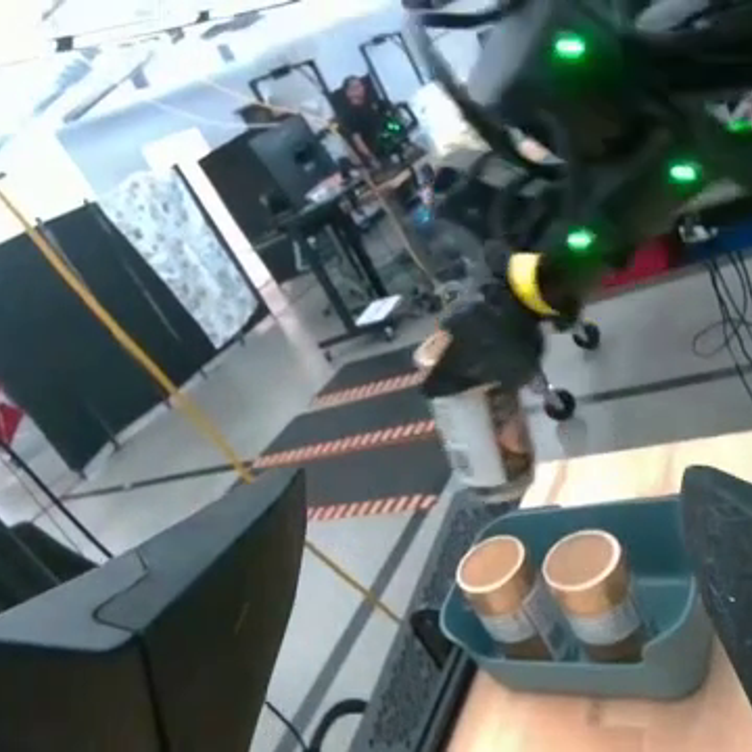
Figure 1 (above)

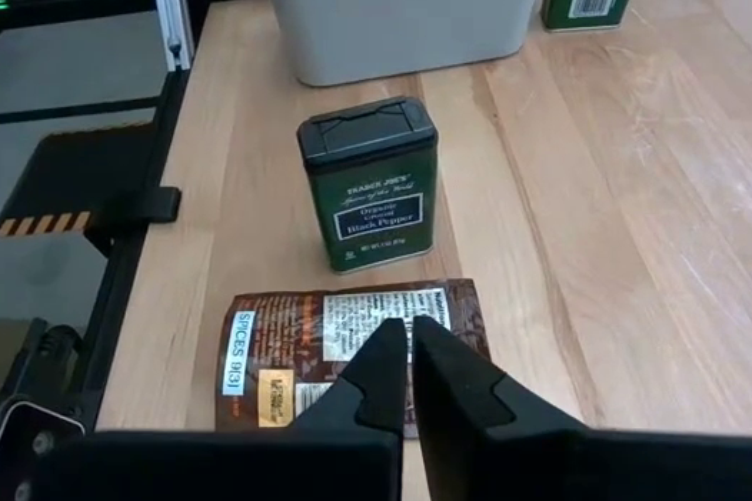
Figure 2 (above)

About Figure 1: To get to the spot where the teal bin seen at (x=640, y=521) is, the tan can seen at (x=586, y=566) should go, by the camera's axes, 2.4 inches to the right, 0.7 inches up and 2.9 inches forward.
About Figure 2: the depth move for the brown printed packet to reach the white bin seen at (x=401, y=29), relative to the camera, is farther
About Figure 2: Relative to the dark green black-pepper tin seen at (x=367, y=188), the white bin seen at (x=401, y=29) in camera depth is farther.
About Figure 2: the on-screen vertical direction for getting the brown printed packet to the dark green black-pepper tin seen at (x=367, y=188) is up
